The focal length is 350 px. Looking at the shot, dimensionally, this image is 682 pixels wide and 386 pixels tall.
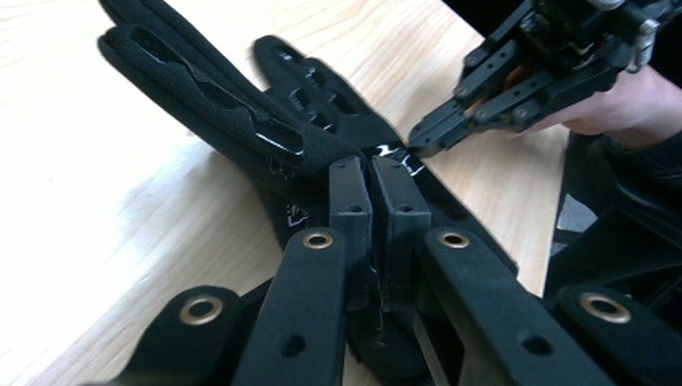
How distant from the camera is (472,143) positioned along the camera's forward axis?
0.952 feet

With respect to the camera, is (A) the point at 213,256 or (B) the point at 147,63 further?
(A) the point at 213,256

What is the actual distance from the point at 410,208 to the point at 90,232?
133 millimetres

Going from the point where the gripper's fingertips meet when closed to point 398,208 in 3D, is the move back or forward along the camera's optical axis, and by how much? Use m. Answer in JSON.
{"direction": "back", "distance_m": 0.026}

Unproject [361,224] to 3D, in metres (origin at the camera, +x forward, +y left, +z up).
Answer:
(0.084, -0.005, -0.007)

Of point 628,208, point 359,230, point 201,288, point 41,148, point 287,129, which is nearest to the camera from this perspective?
point 201,288

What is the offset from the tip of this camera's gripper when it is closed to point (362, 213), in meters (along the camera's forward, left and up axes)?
(-0.028, 0.005, -0.003)

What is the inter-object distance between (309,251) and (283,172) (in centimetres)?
6.2

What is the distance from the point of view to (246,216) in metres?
0.174

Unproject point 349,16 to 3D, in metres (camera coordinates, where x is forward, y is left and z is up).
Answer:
(0.301, -0.007, 0.153)

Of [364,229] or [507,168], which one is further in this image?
[507,168]

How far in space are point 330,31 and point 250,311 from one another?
263mm

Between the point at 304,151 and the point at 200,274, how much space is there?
0.248 feet

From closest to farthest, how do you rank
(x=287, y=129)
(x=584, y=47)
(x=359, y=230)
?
(x=359, y=230) → (x=287, y=129) → (x=584, y=47)

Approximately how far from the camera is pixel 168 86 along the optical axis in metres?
0.102

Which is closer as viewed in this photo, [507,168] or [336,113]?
[336,113]

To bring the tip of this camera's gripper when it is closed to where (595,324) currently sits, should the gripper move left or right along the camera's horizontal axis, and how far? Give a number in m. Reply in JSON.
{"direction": "right", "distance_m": 0.030}

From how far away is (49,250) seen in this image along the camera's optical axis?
0.437 ft

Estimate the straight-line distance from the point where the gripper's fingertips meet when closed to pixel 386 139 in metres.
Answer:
0.113

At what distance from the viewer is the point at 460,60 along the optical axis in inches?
13.94

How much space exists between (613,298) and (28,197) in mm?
190

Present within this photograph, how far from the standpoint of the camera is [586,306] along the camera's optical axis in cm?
5.8

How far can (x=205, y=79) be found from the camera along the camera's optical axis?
110 millimetres

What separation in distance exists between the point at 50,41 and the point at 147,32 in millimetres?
115

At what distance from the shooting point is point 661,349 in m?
0.049

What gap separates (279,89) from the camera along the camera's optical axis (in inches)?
8.12

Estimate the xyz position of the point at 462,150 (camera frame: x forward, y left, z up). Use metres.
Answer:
(0.280, -0.097, 0.034)
